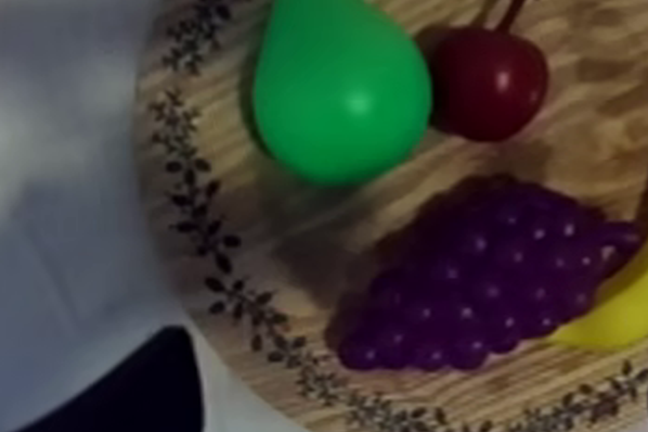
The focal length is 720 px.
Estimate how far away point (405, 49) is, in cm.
26.7
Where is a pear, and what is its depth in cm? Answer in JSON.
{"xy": [344, 84], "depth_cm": 25.8}
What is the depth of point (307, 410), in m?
0.328
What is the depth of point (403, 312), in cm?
29.8
